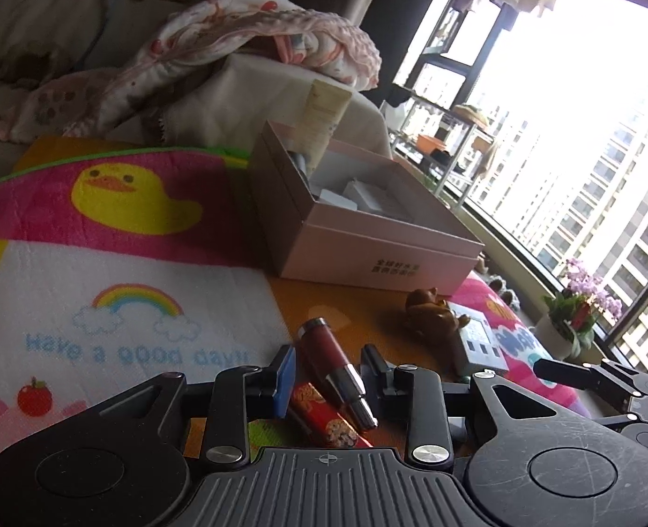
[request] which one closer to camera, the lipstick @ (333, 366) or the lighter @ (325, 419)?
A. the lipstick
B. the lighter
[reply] B.
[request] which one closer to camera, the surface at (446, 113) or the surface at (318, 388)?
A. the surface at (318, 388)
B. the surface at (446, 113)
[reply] A.
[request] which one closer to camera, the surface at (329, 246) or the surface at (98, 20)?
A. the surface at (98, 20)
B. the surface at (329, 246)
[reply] B.
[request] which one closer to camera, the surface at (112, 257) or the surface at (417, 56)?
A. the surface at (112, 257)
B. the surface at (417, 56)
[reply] A.
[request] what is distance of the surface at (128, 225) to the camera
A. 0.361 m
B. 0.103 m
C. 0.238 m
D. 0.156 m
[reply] C.
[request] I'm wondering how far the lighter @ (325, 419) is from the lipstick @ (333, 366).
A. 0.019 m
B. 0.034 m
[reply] B.
